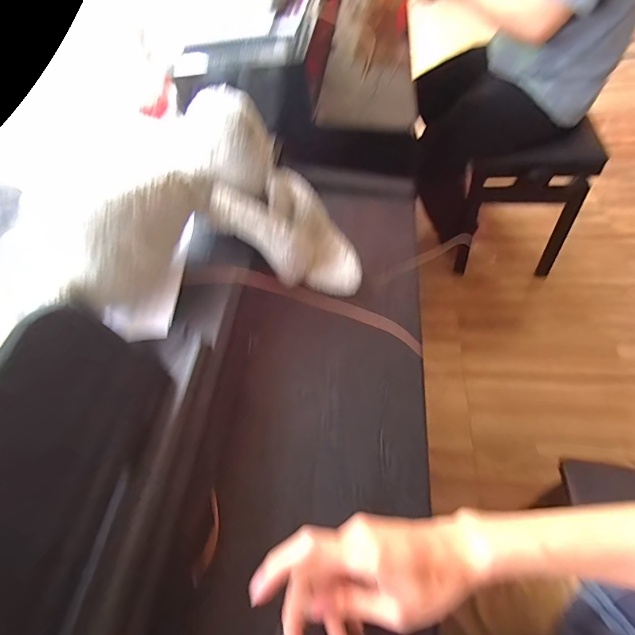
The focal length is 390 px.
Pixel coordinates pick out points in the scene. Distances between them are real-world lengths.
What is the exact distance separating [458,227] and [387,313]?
968mm

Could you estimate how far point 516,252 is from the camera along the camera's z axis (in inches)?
57.25

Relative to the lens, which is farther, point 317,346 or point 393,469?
point 317,346

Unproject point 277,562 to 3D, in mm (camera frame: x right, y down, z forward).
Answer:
(-27, 165, 266)

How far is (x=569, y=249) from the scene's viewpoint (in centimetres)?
139.9

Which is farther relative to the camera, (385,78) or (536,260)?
(536,260)

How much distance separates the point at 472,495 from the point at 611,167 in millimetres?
1543

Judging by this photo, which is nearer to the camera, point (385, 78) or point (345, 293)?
point (345, 293)

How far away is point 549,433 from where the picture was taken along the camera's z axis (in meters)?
1.085

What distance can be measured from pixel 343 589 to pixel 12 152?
159.4 cm

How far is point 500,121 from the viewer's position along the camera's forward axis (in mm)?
1061

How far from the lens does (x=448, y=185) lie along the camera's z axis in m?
1.244

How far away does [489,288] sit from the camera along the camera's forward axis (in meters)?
1.366

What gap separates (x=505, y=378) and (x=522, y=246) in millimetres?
565

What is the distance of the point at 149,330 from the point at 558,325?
1283 mm

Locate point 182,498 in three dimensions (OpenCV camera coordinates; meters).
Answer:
(-0.117, 0.157, 0.342)

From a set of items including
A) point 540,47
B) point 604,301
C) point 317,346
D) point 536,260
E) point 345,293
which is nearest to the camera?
point 317,346

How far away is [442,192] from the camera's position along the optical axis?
126.7 cm

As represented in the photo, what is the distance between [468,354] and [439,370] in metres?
0.110

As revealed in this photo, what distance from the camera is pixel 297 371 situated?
1.380ft

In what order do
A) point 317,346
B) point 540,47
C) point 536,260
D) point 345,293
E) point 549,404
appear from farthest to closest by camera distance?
point 536,260 → point 549,404 → point 540,47 → point 345,293 → point 317,346

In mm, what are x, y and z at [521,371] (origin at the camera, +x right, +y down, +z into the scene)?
(615, 163, 1191)

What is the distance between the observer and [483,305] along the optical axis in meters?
1.340
